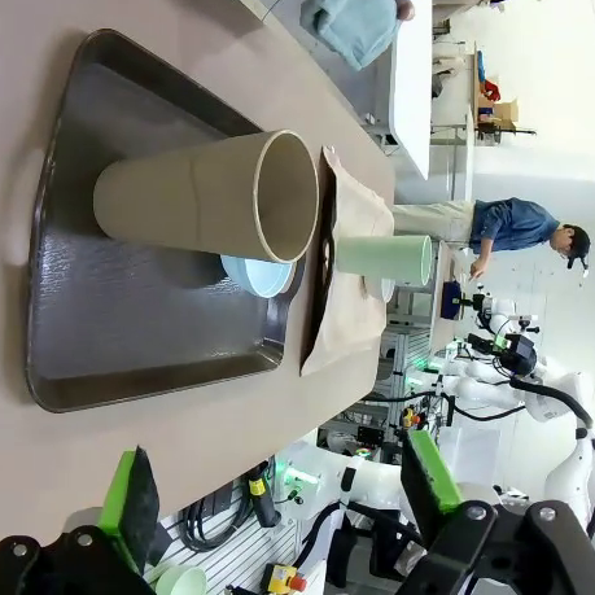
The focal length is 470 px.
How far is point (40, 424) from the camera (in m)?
0.309
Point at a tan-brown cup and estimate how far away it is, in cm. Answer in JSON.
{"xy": [197, 200], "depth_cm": 27.7}
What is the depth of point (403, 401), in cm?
243.6
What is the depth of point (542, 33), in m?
3.891
